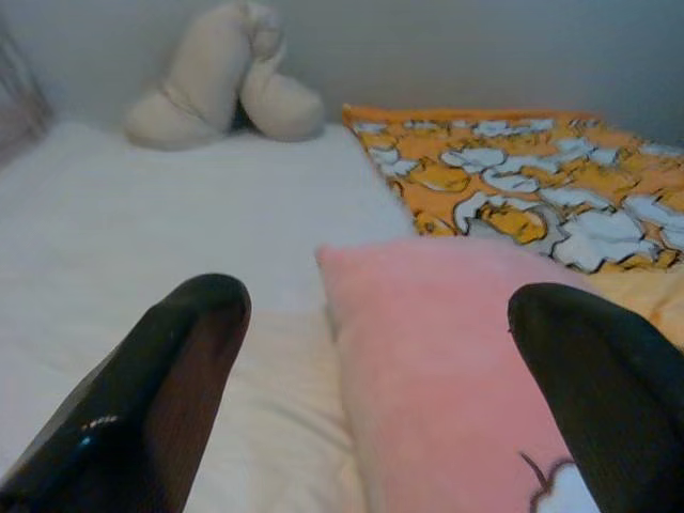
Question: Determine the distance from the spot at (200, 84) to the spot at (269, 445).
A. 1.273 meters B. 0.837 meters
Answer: B.

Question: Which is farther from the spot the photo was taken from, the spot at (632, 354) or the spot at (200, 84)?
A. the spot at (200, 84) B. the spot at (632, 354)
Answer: A.

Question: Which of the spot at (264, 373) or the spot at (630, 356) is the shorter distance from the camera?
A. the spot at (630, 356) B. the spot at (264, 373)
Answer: A.

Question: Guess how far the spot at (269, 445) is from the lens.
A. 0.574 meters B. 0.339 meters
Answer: B.

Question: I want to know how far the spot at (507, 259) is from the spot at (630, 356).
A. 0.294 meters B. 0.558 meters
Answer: A.

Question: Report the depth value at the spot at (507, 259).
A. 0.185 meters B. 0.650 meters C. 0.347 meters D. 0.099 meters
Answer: C.

